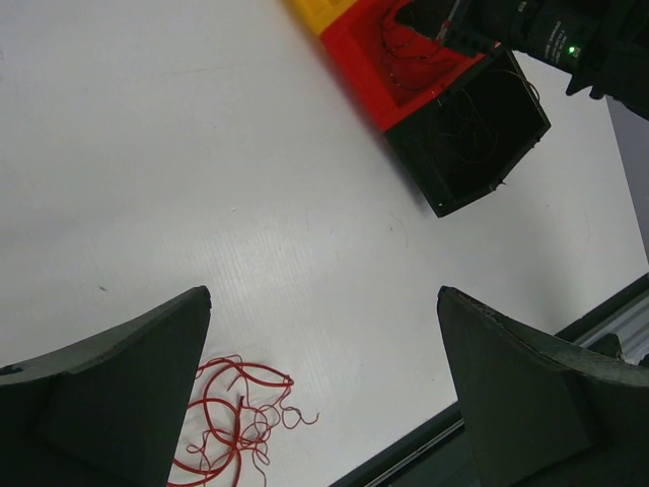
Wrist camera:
What's the depth to the surface at (476,369) (m)?
Answer: 0.11m
Looking at this photo, what's the depth of the surface at (590,131) (m)?
Answer: 0.65m
From the camera's point of view, how much farther is the surface at (589,300) than the surface at (168,64) (m)?
Answer: 0.25m
